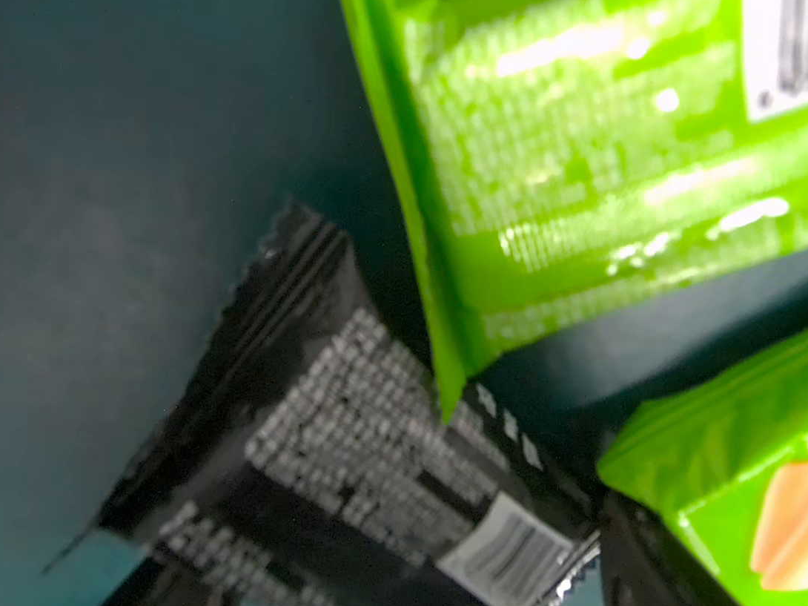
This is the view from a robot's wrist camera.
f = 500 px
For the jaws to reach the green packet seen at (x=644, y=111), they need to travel 2.3 cm to the right, 7.5 cm up and 1.0 cm back.
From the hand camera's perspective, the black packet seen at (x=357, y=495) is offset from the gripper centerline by 2.6 cm up.
